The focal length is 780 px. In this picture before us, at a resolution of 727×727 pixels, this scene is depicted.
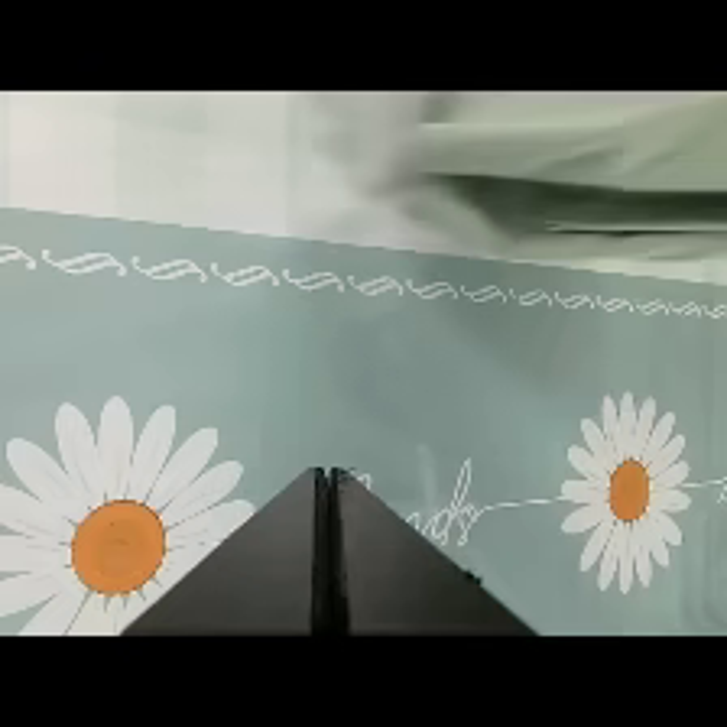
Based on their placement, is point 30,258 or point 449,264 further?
point 449,264

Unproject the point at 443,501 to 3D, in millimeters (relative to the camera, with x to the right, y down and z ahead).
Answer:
(53, 64, 398)

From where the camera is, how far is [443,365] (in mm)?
399

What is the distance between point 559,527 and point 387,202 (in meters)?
0.209

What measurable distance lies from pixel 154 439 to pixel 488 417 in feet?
0.600

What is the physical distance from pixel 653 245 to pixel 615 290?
4.8 centimetres

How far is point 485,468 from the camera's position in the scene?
1.356 ft

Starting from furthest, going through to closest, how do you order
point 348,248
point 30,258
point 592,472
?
point 592,472
point 348,248
point 30,258

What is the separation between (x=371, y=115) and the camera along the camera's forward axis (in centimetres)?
37.6

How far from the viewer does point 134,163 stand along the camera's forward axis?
1.035 ft

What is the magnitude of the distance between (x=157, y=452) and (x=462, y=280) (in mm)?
183

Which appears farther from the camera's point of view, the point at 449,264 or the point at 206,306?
the point at 449,264

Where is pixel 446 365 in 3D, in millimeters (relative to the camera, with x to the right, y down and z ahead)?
(55, -6, 400)

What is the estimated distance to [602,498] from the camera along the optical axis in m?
0.462

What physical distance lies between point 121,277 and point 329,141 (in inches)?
4.72

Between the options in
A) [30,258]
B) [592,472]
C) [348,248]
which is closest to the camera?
[30,258]

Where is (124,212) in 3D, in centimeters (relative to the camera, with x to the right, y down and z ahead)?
(-8.6, -6.6, 31.3)

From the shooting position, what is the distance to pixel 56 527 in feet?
0.976

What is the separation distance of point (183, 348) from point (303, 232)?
79 mm

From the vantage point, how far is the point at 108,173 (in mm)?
310

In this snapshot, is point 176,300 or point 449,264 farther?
point 449,264

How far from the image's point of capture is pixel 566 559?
0.446 m

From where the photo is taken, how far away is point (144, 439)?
31.6 cm
